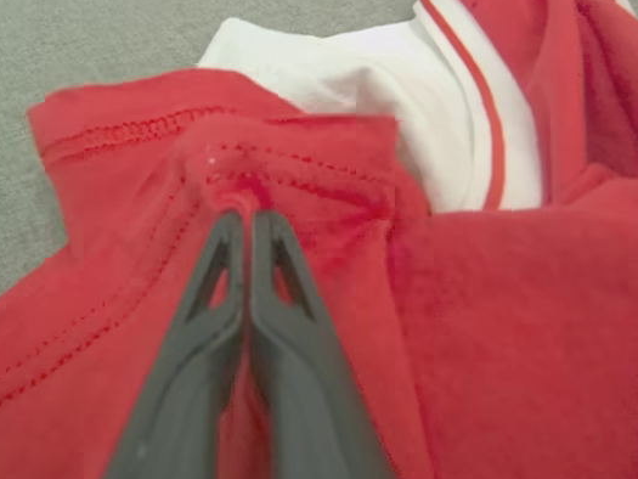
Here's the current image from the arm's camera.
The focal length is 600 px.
Operator: Would you say the spot at pixel column 141, row 236 lies more than 0.2 m from where the camera is?
Robot: no
Operator: Estimate the distance between the camera and the spot at pixel column 9, row 257.
Robot: about 0.146 m
Operator: distance from camera to the spot at pixel column 372, row 202?
Robot: about 0.140 m
Operator: What's the range from the camera to the spot at pixel column 322, row 134?
Robot: about 0.149 m
Operator: How far is the spot at pixel column 214, row 164 from where the picture was taken?
Robot: about 0.136 m
Operator: Along the viewing direction, how far away is the spot at pixel column 117, row 175?
Robot: about 0.153 m
Operator: Can you tell how far the spot at pixel column 74, row 280 is from the camera?
Robot: about 0.132 m
